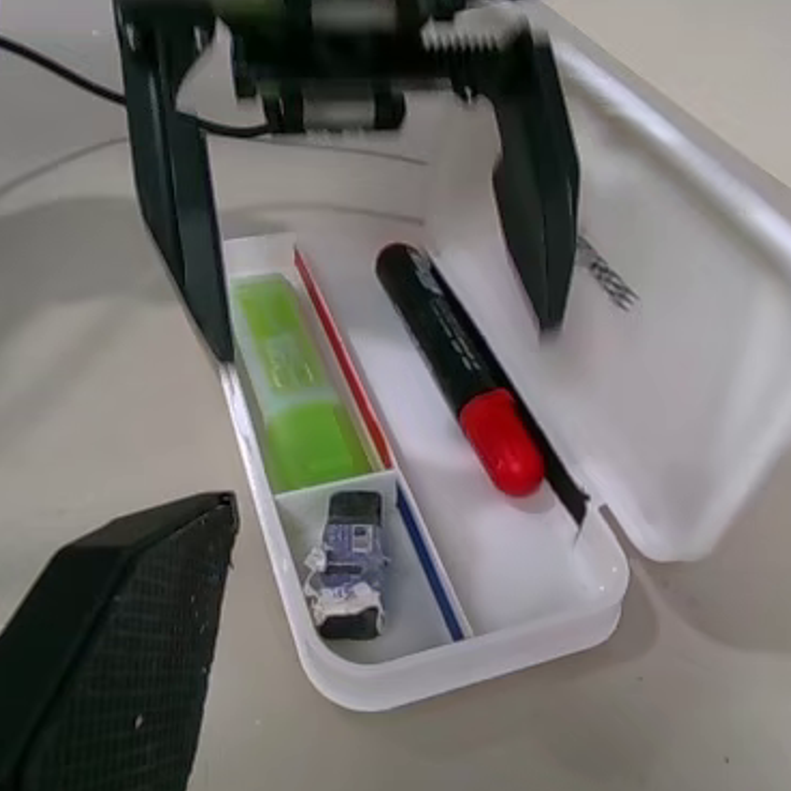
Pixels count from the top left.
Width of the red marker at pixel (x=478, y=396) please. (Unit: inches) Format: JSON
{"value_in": 0.5}

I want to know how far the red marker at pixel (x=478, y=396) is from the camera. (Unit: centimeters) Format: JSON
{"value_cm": 20.6}

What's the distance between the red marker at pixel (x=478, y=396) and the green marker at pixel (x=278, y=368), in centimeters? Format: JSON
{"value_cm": 4.8}

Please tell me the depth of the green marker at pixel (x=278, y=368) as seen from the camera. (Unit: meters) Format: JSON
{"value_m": 0.203}

